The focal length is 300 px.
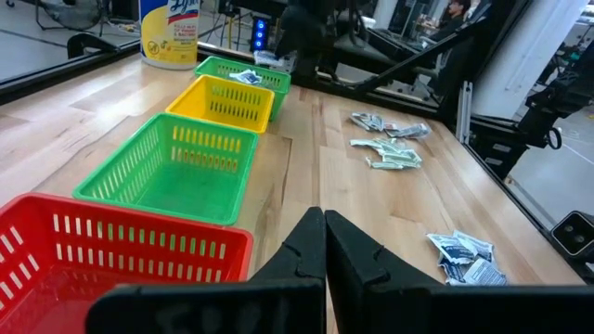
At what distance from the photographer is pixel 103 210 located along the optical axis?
20.6 cm

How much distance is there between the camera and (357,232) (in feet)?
0.28

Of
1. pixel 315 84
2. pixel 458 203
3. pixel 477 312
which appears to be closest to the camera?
pixel 477 312

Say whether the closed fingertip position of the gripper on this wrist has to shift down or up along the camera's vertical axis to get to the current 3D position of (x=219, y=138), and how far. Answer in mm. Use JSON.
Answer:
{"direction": "up", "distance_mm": 56}

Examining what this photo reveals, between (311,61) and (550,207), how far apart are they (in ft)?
6.50

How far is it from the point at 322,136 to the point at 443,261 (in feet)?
0.93

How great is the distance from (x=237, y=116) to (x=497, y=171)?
29.18 inches

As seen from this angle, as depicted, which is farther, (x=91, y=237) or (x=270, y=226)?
(x=270, y=226)

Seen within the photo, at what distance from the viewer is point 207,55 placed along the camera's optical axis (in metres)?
0.73

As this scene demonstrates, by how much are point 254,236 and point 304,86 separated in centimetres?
51.2

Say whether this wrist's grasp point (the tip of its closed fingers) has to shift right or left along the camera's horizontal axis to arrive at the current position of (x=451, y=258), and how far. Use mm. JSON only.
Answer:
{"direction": "right", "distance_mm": 167}

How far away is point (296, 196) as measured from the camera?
39.2 cm

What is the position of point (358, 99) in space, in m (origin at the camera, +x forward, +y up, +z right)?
(0.740, 0.173, 0.146)

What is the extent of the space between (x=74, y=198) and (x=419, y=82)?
2.980ft

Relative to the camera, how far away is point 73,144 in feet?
1.21

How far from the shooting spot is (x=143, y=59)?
0.62 metres

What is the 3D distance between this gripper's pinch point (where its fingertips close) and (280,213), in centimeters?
25.2

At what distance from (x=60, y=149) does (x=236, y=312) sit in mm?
426

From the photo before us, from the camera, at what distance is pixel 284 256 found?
2.75 inches

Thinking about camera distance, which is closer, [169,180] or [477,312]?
[477,312]

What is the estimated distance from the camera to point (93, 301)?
21.9 cm

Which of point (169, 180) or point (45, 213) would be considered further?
point (169, 180)

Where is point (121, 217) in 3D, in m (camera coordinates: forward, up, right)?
(0.208, -0.033, -0.125)

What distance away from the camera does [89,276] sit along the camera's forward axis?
0.754 ft

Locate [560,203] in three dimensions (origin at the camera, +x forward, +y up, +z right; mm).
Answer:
(1937, -221, 1699)

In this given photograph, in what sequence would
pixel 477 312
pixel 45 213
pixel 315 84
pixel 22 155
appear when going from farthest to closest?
1. pixel 315 84
2. pixel 22 155
3. pixel 45 213
4. pixel 477 312

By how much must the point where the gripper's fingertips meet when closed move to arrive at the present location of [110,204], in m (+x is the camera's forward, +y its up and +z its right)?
(0.101, -0.005, -0.143)
